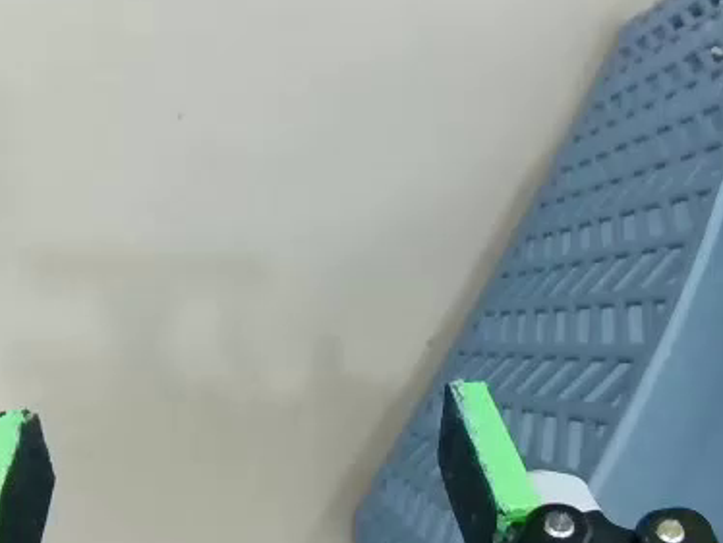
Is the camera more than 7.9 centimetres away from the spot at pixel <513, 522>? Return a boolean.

true

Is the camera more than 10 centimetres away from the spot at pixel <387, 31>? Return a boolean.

true

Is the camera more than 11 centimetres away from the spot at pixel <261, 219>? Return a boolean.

true

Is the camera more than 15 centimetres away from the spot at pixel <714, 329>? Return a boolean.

true

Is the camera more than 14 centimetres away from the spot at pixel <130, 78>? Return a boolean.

true

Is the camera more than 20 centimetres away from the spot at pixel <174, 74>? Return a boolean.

true

